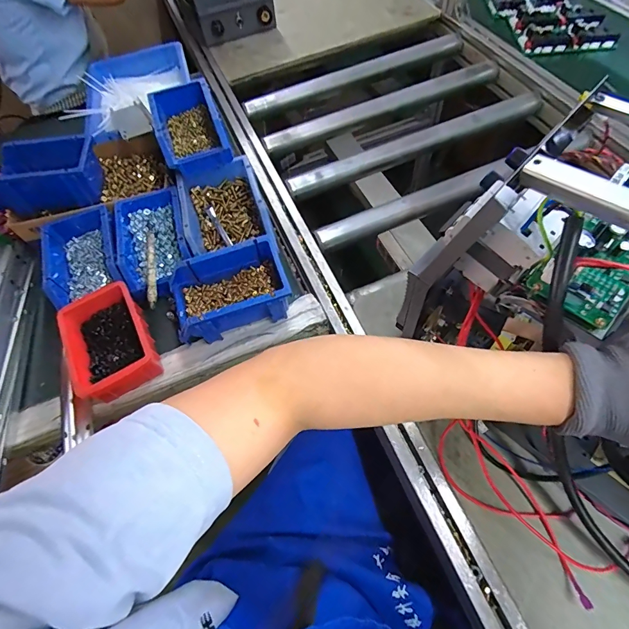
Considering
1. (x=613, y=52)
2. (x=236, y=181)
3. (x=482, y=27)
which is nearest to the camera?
(x=236, y=181)

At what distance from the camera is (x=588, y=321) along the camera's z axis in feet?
0.877

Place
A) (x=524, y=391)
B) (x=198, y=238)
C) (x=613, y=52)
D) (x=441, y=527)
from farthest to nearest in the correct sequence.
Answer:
(x=613, y=52) → (x=198, y=238) → (x=441, y=527) → (x=524, y=391)

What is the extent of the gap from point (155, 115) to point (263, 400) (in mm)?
553

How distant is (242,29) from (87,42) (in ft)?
1.337

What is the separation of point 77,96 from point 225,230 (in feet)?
2.656

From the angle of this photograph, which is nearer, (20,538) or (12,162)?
(20,538)

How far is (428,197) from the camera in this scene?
673 mm

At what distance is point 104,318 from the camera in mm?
527

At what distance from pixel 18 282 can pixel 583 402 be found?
0.739 m

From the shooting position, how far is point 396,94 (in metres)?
0.818

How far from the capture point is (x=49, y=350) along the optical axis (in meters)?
0.536

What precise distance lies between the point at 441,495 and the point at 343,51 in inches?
40.57

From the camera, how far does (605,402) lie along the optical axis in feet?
0.779

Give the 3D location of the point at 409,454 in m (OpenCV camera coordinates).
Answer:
(0.119, 0.175, 0.456)

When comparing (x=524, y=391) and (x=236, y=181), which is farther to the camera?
(x=236, y=181)

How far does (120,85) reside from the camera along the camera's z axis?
0.812 m

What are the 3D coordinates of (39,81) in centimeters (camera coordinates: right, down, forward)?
(-74.5, -63.2, 99.3)

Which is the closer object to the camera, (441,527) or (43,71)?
(441,527)

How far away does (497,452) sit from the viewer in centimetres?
44.4

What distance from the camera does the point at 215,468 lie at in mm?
209

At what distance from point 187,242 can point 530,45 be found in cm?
90.1

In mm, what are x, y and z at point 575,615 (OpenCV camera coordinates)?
(261, 301, 367)
